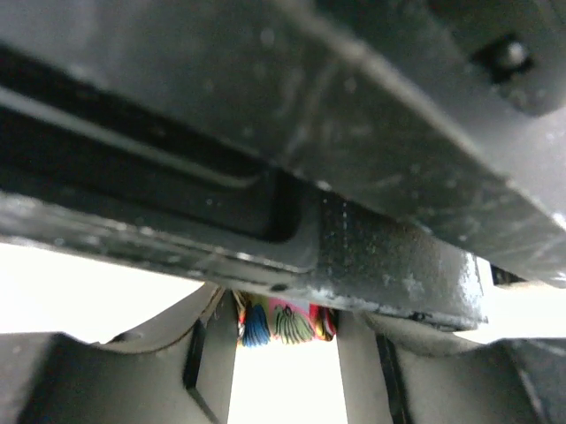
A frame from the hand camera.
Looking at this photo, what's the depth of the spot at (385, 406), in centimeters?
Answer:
6.8 cm.
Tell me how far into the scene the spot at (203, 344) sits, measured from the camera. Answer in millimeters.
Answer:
73 mm.
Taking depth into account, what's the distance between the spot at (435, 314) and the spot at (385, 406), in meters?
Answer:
0.021 m.
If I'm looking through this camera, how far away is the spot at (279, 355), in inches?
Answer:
6.5 in.
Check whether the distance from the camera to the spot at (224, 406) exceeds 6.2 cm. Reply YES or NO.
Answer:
YES.
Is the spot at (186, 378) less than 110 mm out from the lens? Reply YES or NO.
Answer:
YES.
